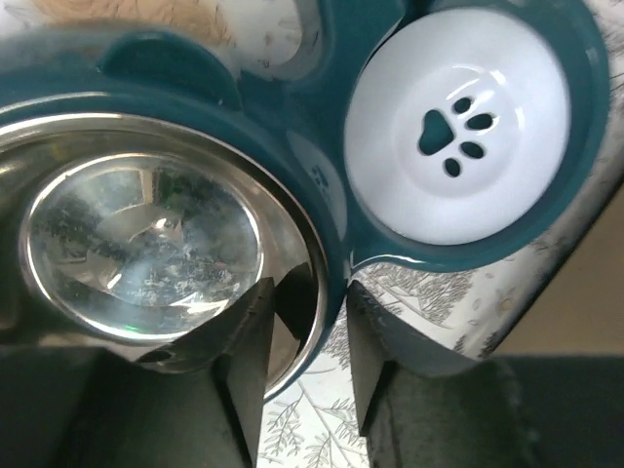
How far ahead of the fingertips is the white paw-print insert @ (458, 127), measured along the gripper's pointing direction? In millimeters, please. Roughly 55 millimeters
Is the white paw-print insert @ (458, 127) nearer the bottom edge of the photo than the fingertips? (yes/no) No
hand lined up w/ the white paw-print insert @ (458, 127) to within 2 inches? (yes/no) No
